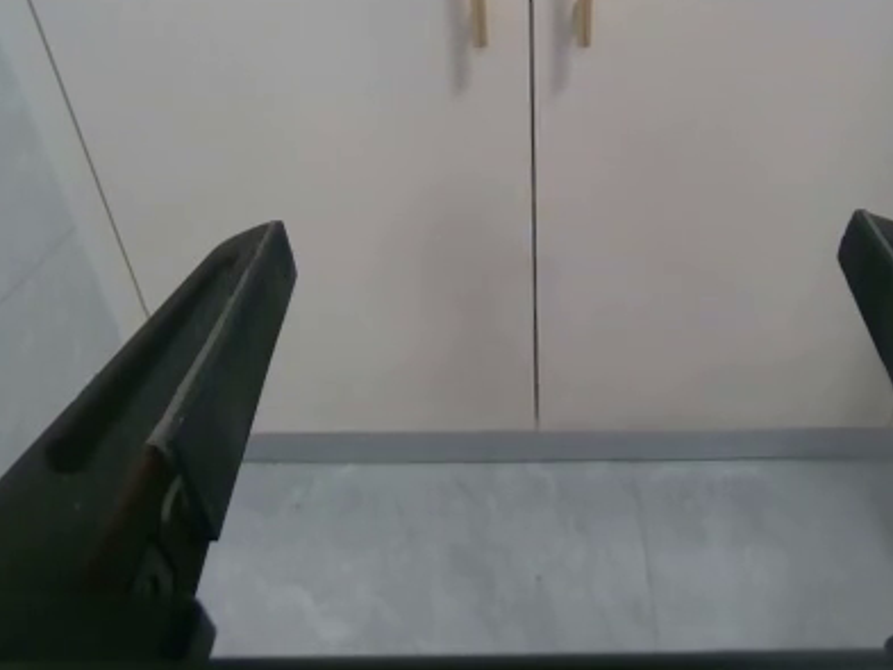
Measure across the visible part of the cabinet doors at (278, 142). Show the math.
Real size ≈ 38.6 cm
Endpoints: (88, 145), (531, 140)
Size in the image = √((531 − 88)² + (145 − 140)²) = 443 px
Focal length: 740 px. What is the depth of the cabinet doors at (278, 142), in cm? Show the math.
Depth = focal length × real size ÷ size in the image = 740 × 38.6 ÷ 443 = 64.5 cm
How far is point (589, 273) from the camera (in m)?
0.73
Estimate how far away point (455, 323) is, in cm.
76.6
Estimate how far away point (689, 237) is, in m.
0.70
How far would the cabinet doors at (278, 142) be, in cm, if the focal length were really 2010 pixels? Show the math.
Depth = focal length × real size ÷ size in the image = 2010 × 38.6 ÷ 443 = 175.1 cm
